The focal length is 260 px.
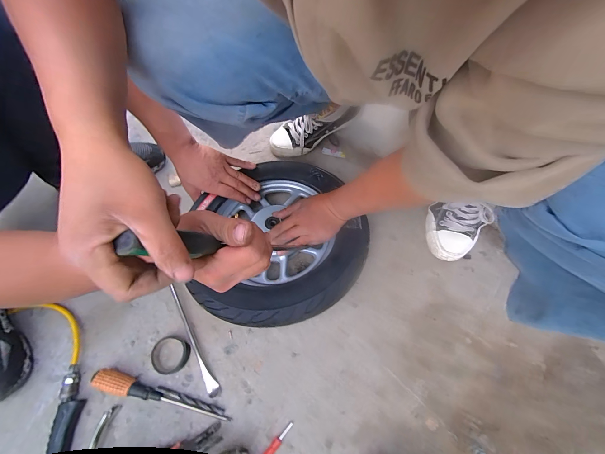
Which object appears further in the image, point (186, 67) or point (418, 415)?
point (418, 415)

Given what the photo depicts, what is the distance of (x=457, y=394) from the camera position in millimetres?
423

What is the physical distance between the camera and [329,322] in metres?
0.483

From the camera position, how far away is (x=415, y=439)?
0.399 m

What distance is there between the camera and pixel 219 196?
55.2 cm

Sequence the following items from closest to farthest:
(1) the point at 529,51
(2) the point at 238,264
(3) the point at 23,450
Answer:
(1) the point at 529,51 → (2) the point at 238,264 → (3) the point at 23,450

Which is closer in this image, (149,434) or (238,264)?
(238,264)

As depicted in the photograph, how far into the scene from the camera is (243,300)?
0.413m

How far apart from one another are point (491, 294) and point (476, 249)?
0.092 m

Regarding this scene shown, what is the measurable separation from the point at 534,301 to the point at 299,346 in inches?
13.64

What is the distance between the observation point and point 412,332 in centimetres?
47.2

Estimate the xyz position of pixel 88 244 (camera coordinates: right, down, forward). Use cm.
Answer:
(-13.8, 1.1, 16.8)

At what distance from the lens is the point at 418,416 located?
411 mm

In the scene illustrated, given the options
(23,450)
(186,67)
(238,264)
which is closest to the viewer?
(238,264)

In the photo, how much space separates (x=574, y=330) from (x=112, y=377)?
2.066 ft

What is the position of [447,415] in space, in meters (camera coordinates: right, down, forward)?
(0.229, 0.296, 0.412)

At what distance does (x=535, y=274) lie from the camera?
32.1cm

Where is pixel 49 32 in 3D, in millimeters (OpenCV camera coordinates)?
(-193, -148, 199)

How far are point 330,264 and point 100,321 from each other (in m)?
0.461

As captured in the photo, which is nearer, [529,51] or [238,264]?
[529,51]

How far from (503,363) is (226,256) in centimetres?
49.1

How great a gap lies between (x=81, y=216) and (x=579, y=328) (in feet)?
1.416

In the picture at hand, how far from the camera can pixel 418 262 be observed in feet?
1.745
